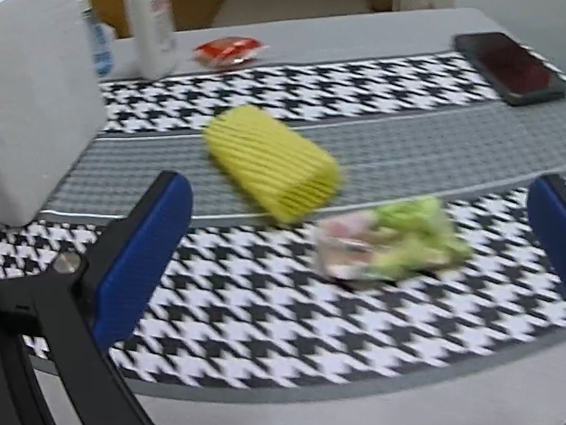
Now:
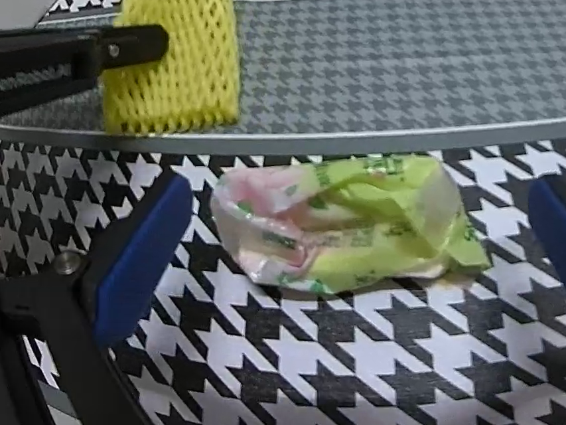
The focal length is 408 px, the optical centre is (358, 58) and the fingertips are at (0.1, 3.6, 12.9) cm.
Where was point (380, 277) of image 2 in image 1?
[414, 265]
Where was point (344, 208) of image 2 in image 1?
[390, 228]
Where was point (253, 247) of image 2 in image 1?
[337, 261]
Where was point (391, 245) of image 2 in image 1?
[419, 244]
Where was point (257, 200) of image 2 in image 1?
[343, 230]
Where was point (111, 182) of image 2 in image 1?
[216, 246]
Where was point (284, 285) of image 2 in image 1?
[361, 277]
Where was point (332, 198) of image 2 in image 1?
[384, 223]
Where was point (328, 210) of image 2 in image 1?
[381, 231]
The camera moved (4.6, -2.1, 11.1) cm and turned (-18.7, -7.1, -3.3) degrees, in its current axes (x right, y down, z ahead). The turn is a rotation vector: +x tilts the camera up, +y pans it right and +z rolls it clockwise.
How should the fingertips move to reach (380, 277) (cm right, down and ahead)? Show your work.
Match in image 1: (414, 265)
Lens distortion: too large to triangulate
Depth: about 11.2 cm
Right of the camera: about 0.7 cm
Down from the camera: about 6.7 cm
From the fingertips = (right, down, depth) - fingertips = (0.7, 6.7, 11.2) - (0.1, 3.6, 12.9) = (0.6, 3.1, -1.7) cm
Would the fingertips close on that exact spot? no
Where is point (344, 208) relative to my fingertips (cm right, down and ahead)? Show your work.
Match in image 1: (390, 228)
Lens distortion: too large to triangulate
Depth: about 11.4 cm
Right of the camera: about -0.4 cm
Down from the camera: about 4.4 cm
From the fingertips = (right, down, depth) - fingertips = (-0.4, 4.4, 11.4) - (0.1, 3.6, 12.9) = (-0.5, 0.8, -1.5) cm
Would the fingertips close on that exact spot? yes
